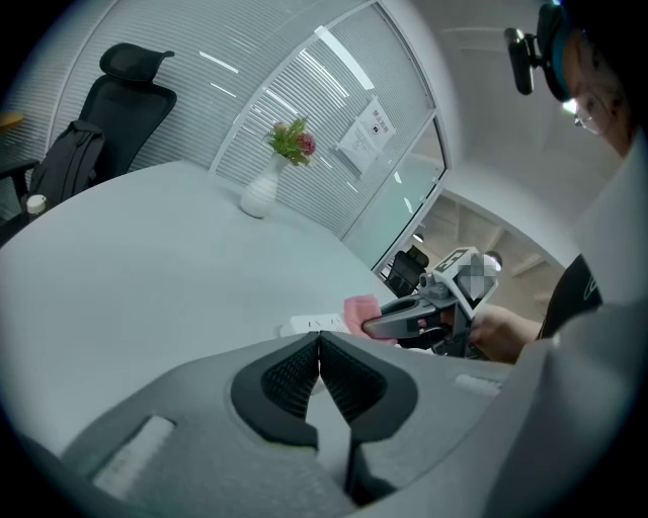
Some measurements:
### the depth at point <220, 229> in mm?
about 282 mm

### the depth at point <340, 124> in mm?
about 793 mm

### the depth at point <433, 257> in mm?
about 4340 mm

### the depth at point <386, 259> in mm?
about 2046 mm

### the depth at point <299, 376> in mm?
about 76 mm

